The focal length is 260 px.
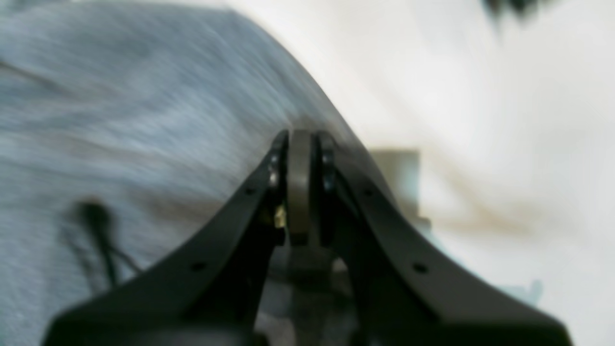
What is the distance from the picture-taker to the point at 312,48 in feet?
0.382

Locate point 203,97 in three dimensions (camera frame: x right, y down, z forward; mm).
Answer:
(-50, -36, 125)

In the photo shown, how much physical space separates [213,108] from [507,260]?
6.08 inches

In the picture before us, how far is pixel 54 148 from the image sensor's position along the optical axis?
0.450 ft

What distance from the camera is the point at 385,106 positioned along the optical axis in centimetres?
11.7

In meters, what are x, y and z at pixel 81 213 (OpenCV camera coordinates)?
(-0.123, 0.022, 0.142)

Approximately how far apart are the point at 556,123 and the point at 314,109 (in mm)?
103

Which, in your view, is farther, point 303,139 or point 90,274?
point 90,274

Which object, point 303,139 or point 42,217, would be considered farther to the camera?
point 42,217

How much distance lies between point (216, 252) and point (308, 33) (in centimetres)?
9.9

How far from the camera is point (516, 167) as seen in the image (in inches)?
4.50

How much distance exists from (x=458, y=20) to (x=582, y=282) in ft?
0.428

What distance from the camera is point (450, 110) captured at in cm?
11.4

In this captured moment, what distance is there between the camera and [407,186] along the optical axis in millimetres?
121

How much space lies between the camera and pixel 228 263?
0.192 ft

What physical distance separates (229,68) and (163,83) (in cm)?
3.3

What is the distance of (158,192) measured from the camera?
135 millimetres

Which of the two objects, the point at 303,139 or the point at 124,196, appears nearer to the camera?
the point at 303,139

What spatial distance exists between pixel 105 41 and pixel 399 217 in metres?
0.153

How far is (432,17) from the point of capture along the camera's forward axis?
0.360ft

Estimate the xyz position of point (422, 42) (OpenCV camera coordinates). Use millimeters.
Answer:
(48, -56, 112)
